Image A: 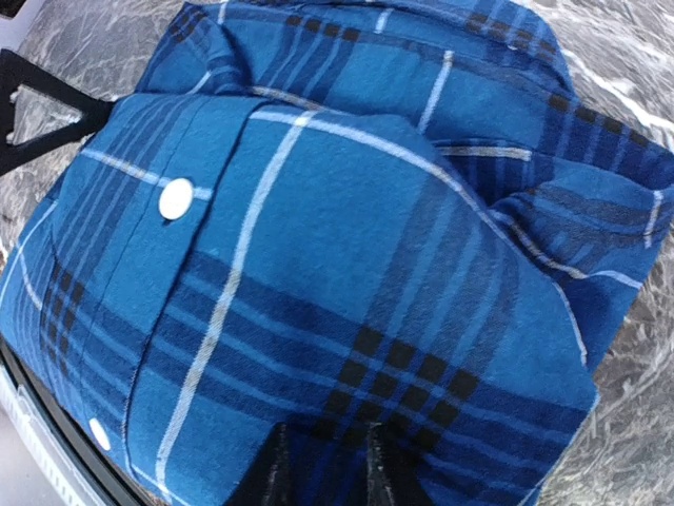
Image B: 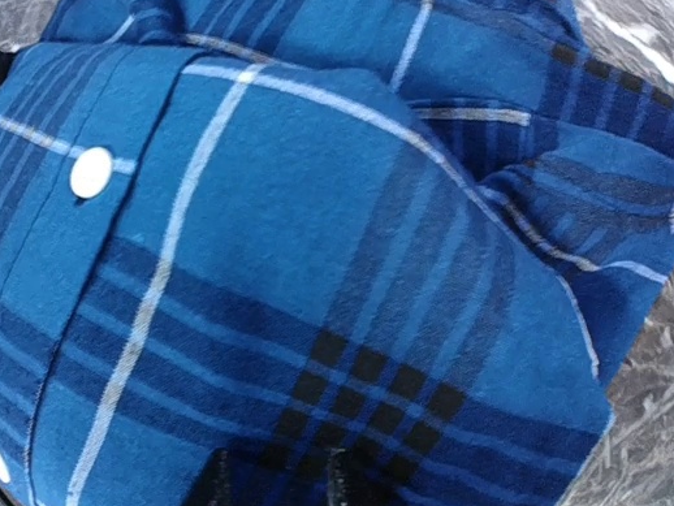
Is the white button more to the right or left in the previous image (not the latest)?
Left

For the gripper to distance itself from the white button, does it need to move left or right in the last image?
Right

